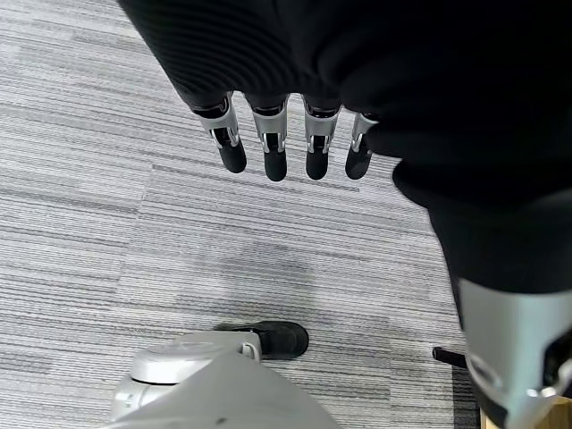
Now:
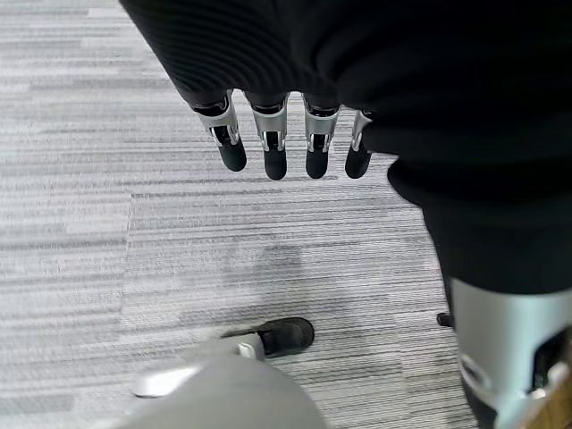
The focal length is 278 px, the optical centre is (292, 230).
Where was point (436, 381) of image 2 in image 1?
[421, 414]
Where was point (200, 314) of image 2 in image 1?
[197, 300]
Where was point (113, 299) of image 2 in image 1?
[113, 268]
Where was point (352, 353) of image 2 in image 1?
[342, 370]
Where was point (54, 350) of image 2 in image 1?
[42, 308]
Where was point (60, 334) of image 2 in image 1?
[51, 292]
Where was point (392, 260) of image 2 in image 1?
[399, 284]
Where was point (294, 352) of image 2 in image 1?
[285, 358]
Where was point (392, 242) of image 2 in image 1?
[402, 266]
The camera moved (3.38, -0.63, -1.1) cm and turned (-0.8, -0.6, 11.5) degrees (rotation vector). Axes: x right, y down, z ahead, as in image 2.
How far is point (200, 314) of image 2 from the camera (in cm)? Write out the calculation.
Same point in image 1: (197, 300)
Lens distortion: small
Without the rotation = (197, 300) rotated by (0.8, 0.6, -11.5) degrees = (216, 313)
Disparity in x = 216 − 200 = 16 px
Pixels from centre = 216 − 292 = -76 px
Depth = (focal length × move right − pixels from centre × move ahead) ÷ disparity = (278 × 3.38 − (-76) × (-1.1)) ÷ 16 = (939.64 − 83.6) ÷ 16 = 856.04 ÷ 16 = 53.5 cm
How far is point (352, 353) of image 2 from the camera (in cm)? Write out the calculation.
Same point in image 1: (342, 370)
Lens distortion: small
Without the rotation = (342, 370) rotated by (0.8, 0.6, -11.5) degrees = (371, 353)
Disparity in x = 371 − 352 = 19 px
Pixels from centre = 371 − 292 = 79 px
Depth = (focal length × move right − pixels from centre × move ahead) ÷ disparity = (278 × 3.38 − 79 × (-1.1)) ÷ 19 = (939.64 − (-86.9)) ÷ 19 = 1026.54 ÷ 19 = 54.0 cm
